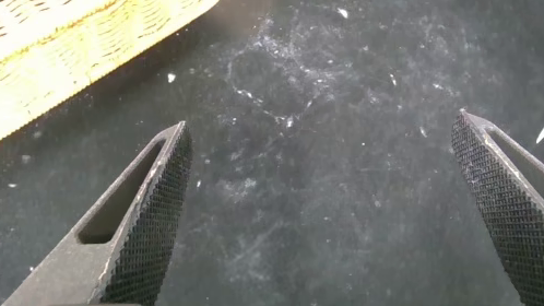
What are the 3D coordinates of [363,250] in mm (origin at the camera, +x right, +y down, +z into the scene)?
(63, 68, 243)

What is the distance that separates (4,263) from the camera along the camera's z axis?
0.682ft

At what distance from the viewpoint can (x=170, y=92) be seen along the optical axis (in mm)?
253

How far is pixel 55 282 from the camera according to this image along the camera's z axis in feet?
0.221

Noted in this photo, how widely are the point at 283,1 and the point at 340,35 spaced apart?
0.056m

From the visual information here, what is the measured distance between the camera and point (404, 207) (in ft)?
0.845

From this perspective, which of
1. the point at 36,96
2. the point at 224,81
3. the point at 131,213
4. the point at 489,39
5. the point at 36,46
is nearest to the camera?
the point at 131,213

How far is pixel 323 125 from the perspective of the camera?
267 millimetres

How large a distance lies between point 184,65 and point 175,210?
18.4 cm

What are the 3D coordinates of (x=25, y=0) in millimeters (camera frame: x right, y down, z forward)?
(-165, -102, 242)

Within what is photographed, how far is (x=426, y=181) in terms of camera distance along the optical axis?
26.6 centimetres

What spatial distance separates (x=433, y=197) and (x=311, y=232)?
3.96 inches

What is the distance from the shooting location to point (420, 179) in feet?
0.873

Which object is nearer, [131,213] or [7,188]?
[131,213]

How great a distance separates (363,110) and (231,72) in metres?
0.107

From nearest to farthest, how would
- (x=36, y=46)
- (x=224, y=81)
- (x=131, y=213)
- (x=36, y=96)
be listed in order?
(x=131, y=213) < (x=36, y=46) < (x=36, y=96) < (x=224, y=81)

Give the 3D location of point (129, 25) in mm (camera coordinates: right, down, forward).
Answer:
(-91, -82, 229)

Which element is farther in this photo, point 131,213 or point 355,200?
point 355,200

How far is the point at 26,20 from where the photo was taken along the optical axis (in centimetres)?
23.9

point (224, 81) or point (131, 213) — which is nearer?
point (131, 213)

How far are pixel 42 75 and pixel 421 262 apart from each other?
271 mm

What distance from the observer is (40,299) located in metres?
0.065

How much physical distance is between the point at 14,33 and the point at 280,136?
162mm
